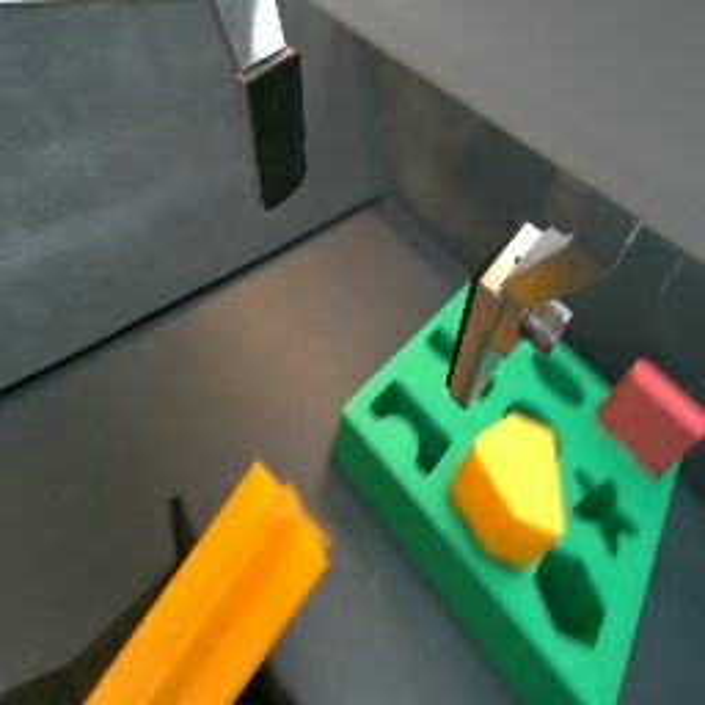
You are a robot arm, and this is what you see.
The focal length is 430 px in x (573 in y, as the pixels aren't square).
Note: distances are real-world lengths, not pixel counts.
Measured point to point, point (444, 397) and point (290, 331) are 160 mm apart.
Of point (444, 397) and point (331, 194), the more remote from the camera is point (331, 194).
Taking depth into account, point (276, 326) and point (161, 257) are 118 mm apart.
